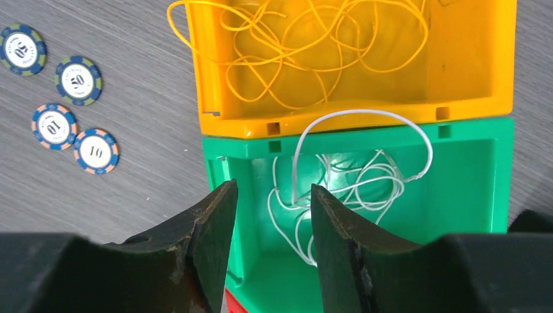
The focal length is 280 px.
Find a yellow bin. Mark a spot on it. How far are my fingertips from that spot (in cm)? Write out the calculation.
Where the fingertips would meet: at (272, 189), depth ~ 14.9 cm
Yellow bin: at (427, 65), depth ~ 20.8 cm
Forward = object depth - fingertip depth = 20.8 - 14.9 = 5.9 cm
Right of the fingertips ~ 11.4 cm
Down from the fingertips ~ -8.5 cm
Distance = sqrt(forward**2 + right**2 + down**2) = sqrt(5.9**2 + 11.4**2 + (-8.5)**2) = 15.4 cm
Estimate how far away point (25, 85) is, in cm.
23.7
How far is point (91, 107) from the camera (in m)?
0.237
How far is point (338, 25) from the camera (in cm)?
20.9
